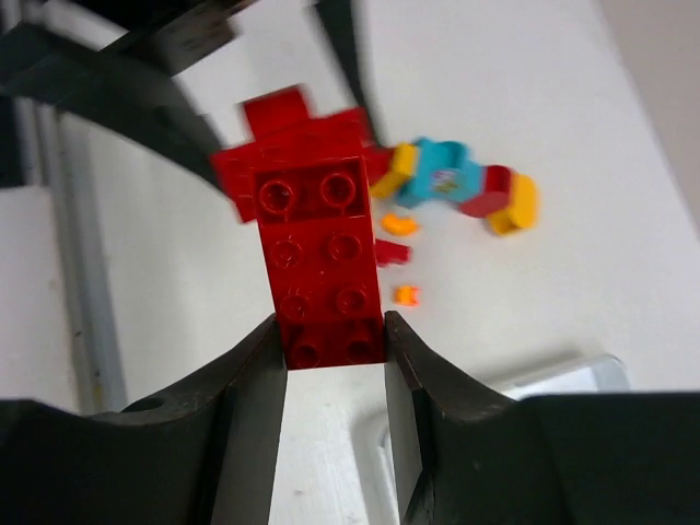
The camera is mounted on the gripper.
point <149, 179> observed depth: 0.394 metres.
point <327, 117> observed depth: 0.177 metres.
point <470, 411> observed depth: 0.067 metres.
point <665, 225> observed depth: 0.552 metres.
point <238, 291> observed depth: 0.389 metres.
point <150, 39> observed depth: 0.167 metres.
